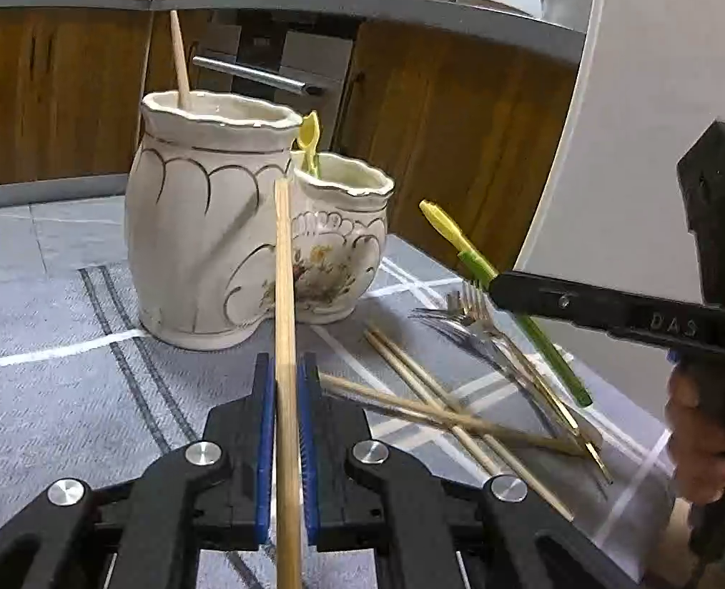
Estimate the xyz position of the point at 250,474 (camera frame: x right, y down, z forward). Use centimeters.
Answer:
(-2.0, 3.5, 7.7)

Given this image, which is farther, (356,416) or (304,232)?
(304,232)

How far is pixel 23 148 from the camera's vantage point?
112.6cm

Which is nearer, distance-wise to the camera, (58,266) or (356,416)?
(356,416)

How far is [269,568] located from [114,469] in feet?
0.252

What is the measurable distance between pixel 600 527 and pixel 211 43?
4.033ft

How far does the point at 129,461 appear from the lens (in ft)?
0.532

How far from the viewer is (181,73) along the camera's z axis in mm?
211

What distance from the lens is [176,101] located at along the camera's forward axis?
213 mm

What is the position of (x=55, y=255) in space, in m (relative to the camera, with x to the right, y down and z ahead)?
(-0.906, -0.105, 1.077)

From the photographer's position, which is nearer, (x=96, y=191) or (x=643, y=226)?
(x=643, y=226)

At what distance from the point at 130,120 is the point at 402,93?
1234mm

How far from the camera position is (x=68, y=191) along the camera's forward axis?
1341mm

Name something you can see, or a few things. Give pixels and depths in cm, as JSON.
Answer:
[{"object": "wooden chopstick", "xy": [286, 337], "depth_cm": 13.3}, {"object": "twin-mouthed ceramic holder", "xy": [209, 223], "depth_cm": 19.1}]

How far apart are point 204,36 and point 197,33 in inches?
1.82

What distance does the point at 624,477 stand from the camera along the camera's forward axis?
23.5 centimetres

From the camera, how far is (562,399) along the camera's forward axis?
294 millimetres

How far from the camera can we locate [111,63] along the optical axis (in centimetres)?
120.6
